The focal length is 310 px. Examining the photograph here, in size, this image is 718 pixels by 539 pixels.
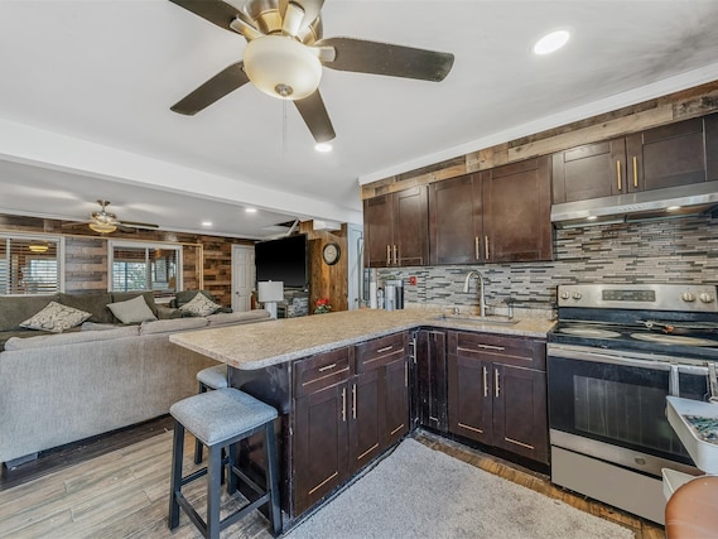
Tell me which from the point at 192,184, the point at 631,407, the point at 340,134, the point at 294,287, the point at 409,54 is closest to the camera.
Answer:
the point at 409,54

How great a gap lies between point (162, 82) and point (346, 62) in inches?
49.0

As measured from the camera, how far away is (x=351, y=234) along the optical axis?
18.8ft

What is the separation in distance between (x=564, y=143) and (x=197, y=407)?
2967 millimetres

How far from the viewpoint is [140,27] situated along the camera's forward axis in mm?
1419

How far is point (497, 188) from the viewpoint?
266cm

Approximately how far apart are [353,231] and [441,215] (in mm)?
2967

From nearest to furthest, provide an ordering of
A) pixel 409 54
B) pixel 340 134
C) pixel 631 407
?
pixel 409 54
pixel 631 407
pixel 340 134

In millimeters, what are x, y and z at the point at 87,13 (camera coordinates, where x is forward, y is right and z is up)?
(1329, -1209, 1139)

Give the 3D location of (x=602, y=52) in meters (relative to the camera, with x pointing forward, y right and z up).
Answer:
(1.76, 1.31, 1.18)

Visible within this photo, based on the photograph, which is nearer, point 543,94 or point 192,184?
point 543,94

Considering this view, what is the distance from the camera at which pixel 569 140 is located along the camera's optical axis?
2379 mm

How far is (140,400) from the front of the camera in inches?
105

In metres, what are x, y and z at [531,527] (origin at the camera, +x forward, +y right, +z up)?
(1.68, 0.90, -1.35)

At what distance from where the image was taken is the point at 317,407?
5.52 feet

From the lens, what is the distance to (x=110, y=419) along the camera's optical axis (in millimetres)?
2507

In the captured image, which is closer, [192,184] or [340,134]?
[340,134]

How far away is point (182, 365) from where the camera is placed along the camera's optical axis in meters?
2.94

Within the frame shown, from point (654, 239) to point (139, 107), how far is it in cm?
364

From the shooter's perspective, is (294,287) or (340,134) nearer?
(340,134)

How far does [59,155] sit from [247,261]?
6077 millimetres

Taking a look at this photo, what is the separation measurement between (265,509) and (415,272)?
2.47 m

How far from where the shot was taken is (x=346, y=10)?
1411 millimetres
